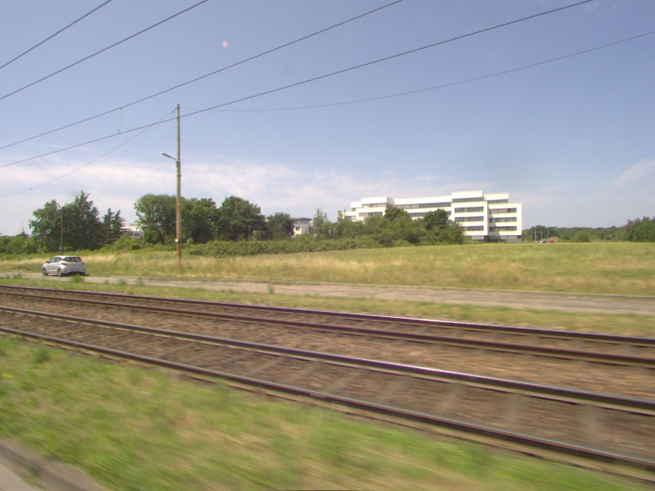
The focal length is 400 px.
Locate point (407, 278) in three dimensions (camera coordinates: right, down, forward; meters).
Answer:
(3.61, 1.46, 18.27)

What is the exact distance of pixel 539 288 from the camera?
15219 millimetres

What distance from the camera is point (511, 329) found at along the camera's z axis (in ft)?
27.0

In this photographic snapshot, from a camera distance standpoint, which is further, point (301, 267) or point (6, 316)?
point (301, 267)

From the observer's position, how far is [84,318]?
1007 centimetres

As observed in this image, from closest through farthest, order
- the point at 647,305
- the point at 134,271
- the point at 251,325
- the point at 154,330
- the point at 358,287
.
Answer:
1. the point at 154,330
2. the point at 251,325
3. the point at 647,305
4. the point at 358,287
5. the point at 134,271

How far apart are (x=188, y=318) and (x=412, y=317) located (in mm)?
5628

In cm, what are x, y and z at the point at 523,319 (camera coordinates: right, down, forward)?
(435, 158, 895)

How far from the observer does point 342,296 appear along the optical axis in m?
14.3

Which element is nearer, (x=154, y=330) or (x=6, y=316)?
(x=154, y=330)

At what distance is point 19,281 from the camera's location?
21608mm

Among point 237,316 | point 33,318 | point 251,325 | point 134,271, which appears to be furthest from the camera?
point 134,271

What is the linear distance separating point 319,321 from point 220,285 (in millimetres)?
10078

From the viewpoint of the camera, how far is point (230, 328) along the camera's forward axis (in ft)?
28.7

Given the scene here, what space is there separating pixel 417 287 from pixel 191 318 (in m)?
9.96

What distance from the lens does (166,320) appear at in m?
9.80

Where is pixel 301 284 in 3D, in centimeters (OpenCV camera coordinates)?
(-127, 187, 1977)

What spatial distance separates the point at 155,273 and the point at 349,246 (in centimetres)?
4922

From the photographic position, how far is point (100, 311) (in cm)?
1124

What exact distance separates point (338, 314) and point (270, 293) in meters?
4.08

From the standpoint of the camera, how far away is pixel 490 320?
364 inches

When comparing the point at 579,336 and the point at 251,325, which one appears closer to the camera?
the point at 579,336

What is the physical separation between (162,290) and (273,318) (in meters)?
7.72
